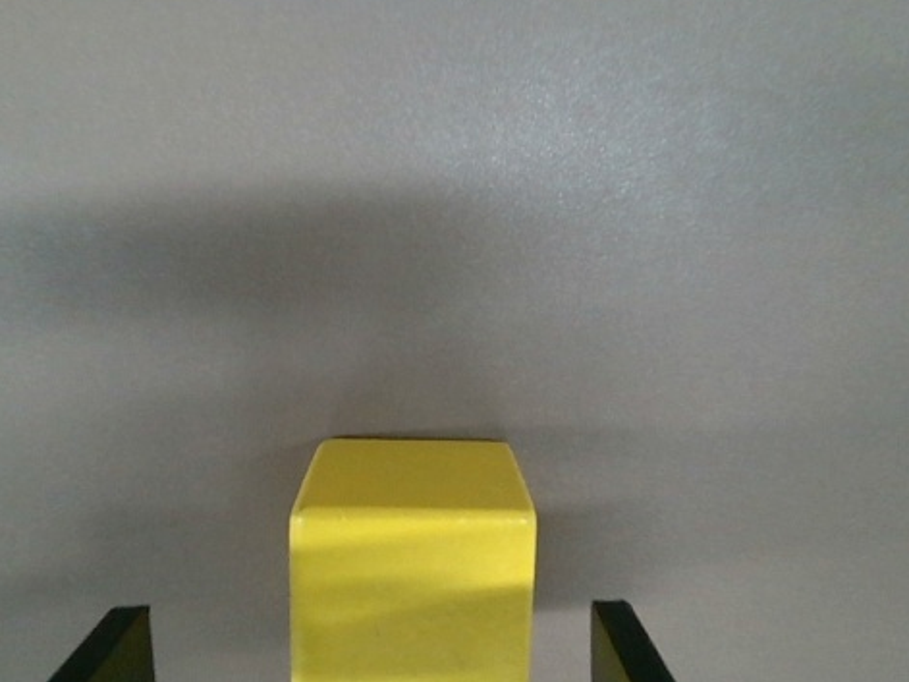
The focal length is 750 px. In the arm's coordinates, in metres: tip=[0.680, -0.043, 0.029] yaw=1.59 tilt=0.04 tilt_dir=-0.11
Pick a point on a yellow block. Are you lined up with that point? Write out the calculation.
Yellow block: at (413, 584)
Where the gripper would land: (372, 617)
Gap right in the picture ≈ 0.009 m
Gap up in the picture ≈ 0.013 m
Picture right, in the arm's axes = (cos(yaw), sin(yaw)) = (cos(1.59), sin(1.59)) = (-0.019, 1.000)
Picture up, in the arm's axes = (-sin(yaw), cos(yaw)) = (-1.000, -0.019)
Move = gap right × picture right + gap up × picture up = 0.009 × (-0.019, 1.000) + 0.013 × (-1.000, -0.019) = (-0.013, 0.009) m
Target = tip + move = (0.680, -0.043) + (-0.013, 0.009) = (0.667, -0.034) m
Length of the move = √((-0.013)² + 0.009²) = 0.016 m
Lined up (within 0.02 m)? 0.016 < 0.02, so yes
